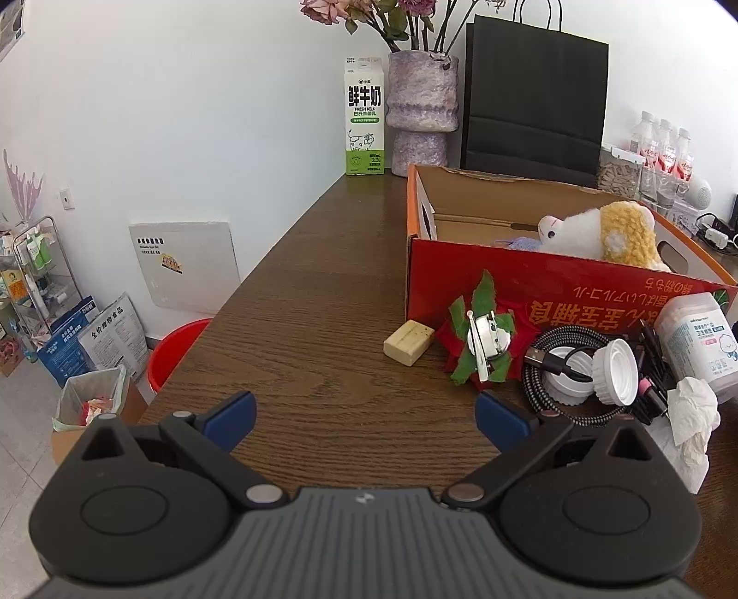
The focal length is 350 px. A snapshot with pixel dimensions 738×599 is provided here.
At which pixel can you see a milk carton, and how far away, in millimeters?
(364, 117), 562 millimeters

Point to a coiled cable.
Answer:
[564, 372]

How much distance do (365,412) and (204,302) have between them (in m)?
1.012

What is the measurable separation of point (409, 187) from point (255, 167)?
1.953ft

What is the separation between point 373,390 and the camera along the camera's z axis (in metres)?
0.206

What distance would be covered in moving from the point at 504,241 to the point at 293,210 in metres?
0.575

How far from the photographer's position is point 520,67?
0.442 meters

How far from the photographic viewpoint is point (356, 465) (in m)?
0.165

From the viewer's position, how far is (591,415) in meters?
0.178

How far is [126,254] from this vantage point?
3.310ft

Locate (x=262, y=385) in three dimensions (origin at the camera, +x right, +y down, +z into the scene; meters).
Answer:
(-0.066, 0.049, 0.209)

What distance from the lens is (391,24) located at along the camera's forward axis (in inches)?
17.63

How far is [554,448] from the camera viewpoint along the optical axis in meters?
0.075

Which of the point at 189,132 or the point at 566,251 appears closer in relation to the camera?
the point at 566,251

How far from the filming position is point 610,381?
0.157 meters

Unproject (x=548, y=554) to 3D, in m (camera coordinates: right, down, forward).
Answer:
(0.029, 0.039, 0.039)

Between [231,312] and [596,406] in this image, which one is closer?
[596,406]

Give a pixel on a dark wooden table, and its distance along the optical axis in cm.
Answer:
[324, 295], 29.1 cm

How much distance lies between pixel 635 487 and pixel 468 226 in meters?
0.393

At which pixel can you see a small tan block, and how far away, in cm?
(409, 342), 22.3 cm

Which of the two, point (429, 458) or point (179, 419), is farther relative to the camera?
point (429, 458)
